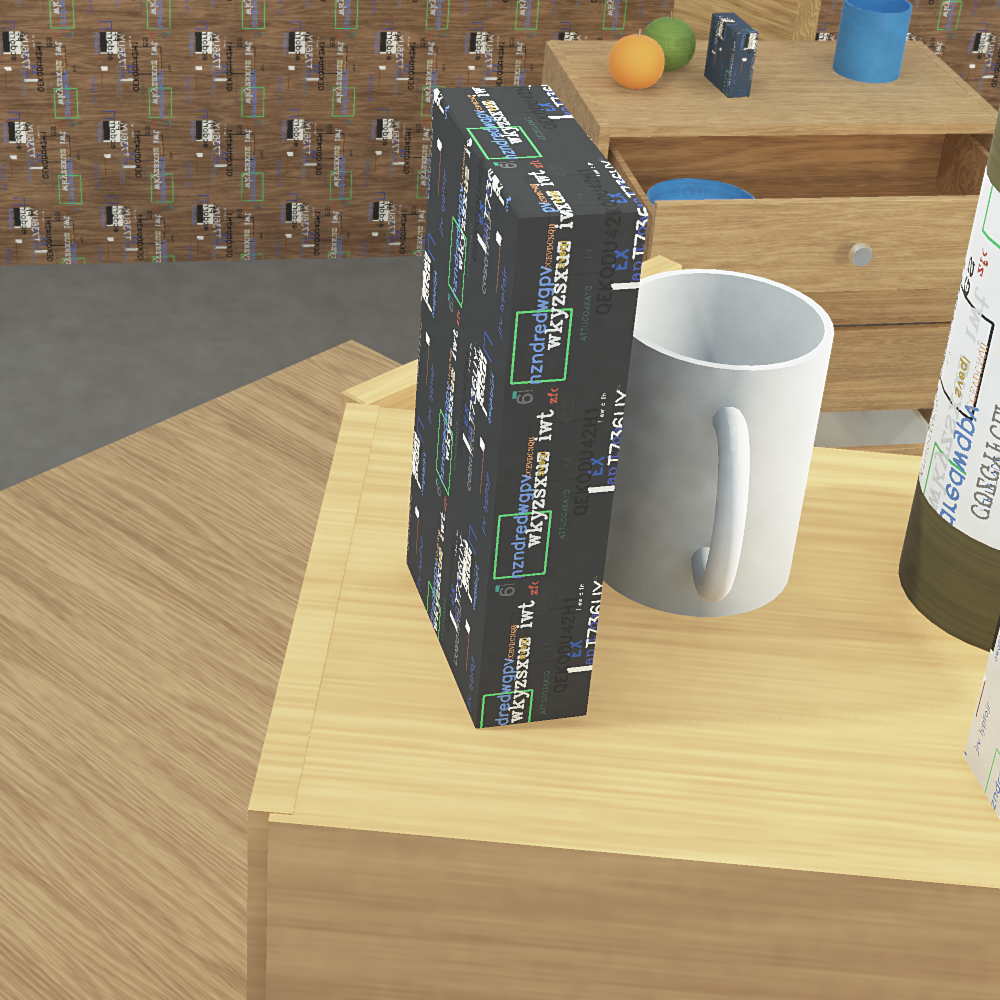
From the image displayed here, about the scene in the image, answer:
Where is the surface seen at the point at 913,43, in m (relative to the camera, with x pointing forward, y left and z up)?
(2.711, -0.568, 0.627)

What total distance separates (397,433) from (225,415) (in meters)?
0.91

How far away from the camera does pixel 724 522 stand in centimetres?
61.6

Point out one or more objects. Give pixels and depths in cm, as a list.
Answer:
- mug (713, 436): 64.0 cm

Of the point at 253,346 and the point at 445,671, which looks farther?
the point at 253,346

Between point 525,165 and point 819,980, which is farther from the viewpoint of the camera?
point 819,980

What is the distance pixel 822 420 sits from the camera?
113.49 inches

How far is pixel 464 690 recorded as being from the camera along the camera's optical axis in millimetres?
627

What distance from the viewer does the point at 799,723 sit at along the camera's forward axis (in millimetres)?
633

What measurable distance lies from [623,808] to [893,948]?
91 millimetres

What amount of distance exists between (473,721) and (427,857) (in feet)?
0.18

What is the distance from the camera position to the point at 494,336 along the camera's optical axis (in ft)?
1.83

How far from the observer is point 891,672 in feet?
2.16

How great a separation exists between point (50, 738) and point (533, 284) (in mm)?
838

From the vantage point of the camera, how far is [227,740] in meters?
1.30

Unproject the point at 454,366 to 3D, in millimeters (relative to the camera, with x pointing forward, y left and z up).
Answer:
(603, 14, 41)

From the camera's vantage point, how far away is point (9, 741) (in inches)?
50.50

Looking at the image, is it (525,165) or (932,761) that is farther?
(932,761)
